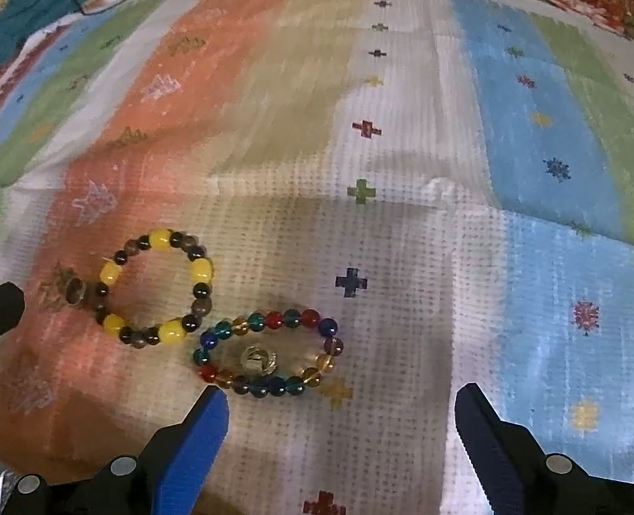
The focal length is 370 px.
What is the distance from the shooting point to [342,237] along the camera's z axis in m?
0.203

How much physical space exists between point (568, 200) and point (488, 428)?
20.2 cm

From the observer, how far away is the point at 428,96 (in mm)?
258

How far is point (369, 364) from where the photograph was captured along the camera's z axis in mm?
170

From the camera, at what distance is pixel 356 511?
0.454 feet

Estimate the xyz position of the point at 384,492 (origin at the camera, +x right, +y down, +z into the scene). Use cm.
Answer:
(2.9, 10.6, 14.0)

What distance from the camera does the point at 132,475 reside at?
65 millimetres

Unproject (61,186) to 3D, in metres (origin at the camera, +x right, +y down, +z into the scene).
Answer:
(-0.207, -0.064, 0.242)

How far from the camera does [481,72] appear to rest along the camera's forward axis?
279mm

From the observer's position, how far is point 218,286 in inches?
7.75

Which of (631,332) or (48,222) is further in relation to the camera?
(48,222)

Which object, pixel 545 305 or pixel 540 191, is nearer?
pixel 545 305

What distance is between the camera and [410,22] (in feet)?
1.064

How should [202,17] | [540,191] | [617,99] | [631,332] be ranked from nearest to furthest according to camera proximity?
[631,332], [540,191], [617,99], [202,17]

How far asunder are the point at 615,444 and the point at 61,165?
448mm

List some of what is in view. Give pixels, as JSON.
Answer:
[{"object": "small gold-toned ring", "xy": [258, 360]}]

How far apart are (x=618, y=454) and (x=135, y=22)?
651mm

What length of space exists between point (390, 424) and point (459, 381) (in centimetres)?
4.1
